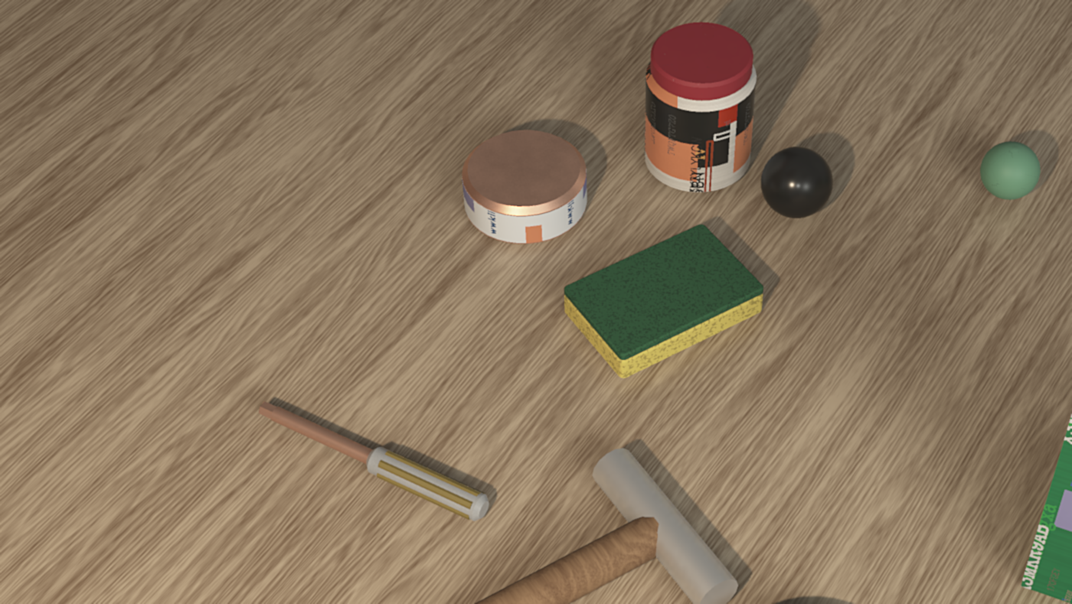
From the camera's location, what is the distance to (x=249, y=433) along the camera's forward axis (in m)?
1.096

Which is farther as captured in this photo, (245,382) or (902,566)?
(245,382)

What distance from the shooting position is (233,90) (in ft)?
4.339

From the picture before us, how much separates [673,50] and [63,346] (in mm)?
447

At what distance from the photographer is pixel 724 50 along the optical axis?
1.180 m

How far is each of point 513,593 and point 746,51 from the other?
0.413 metres

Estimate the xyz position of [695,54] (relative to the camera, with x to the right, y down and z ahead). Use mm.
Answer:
(107, -165, 1178)

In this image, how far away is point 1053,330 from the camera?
113.2cm

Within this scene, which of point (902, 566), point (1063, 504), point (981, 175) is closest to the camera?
point (1063, 504)

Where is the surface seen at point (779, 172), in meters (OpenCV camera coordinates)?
(0.163, -0.087, 1.179)

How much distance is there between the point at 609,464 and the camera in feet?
3.408

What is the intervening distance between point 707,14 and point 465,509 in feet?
1.667

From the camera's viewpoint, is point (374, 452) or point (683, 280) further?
point (683, 280)

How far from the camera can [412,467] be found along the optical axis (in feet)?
3.451

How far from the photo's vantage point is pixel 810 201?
46.44 inches

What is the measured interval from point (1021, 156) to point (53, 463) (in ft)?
2.172

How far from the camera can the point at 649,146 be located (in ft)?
4.011

